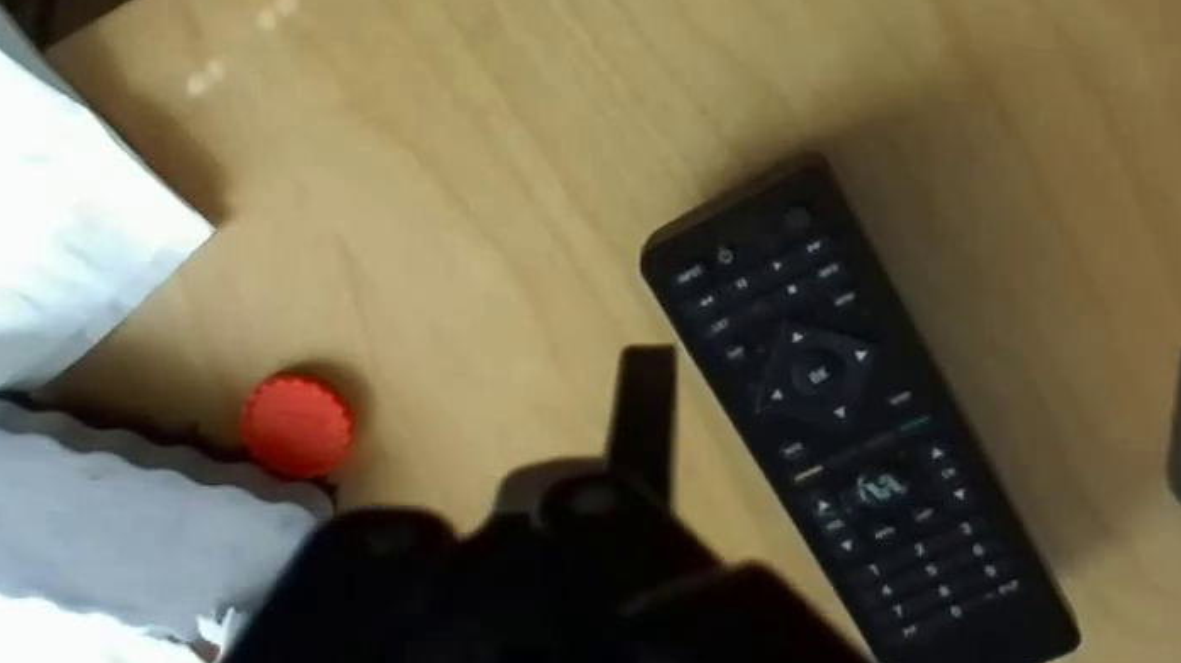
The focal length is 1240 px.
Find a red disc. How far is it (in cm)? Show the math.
Position in the image: (297, 426)
Edge pixels: (241, 411), (353, 439)
Size in pixels = sqrt((353 - 241)**2 + (439 - 411)**2) = 115 px
True size ~ 3.3 cm
Depth = focal length * true size / size in pixels = 1240 * 3.3 / 115 = 35.6 cm
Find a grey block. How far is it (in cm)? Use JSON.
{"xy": [112, 518], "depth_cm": 34.9}
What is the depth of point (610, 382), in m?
0.352
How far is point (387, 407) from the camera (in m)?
0.358
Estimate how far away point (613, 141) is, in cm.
33.0
